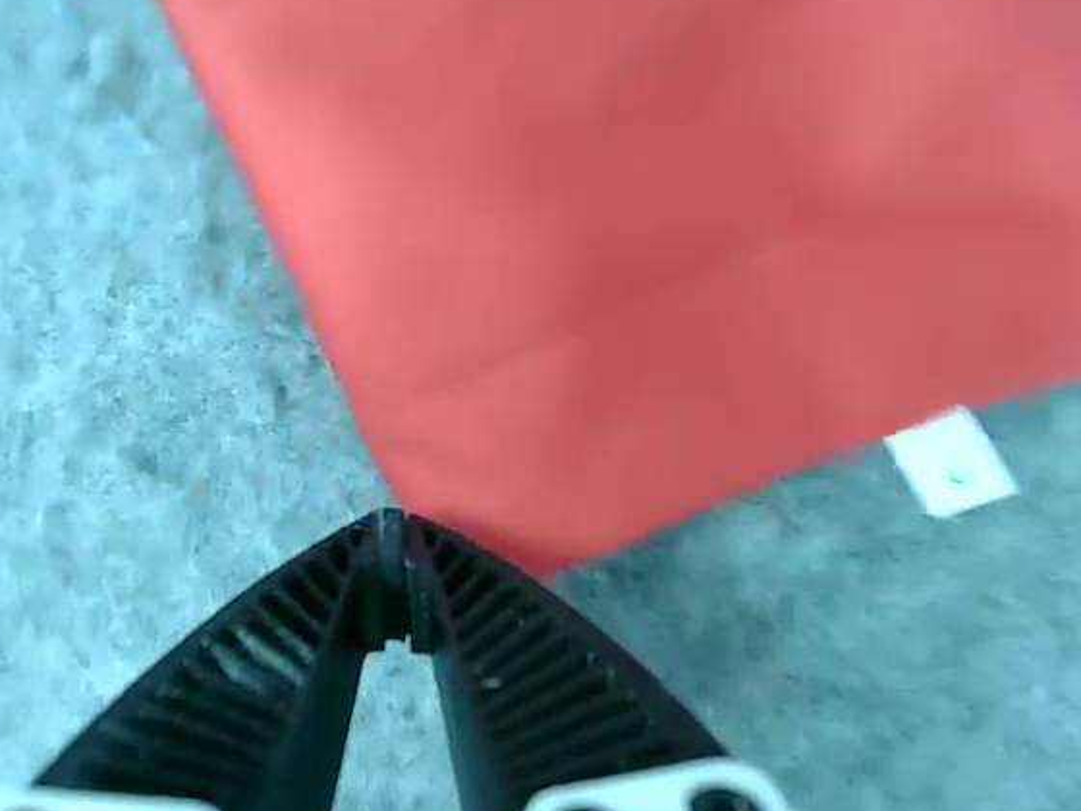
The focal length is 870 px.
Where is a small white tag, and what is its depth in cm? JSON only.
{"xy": [950, 464], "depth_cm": 16.6}
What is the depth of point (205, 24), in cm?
14.3
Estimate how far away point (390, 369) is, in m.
0.145
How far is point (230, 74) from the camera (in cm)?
14.3
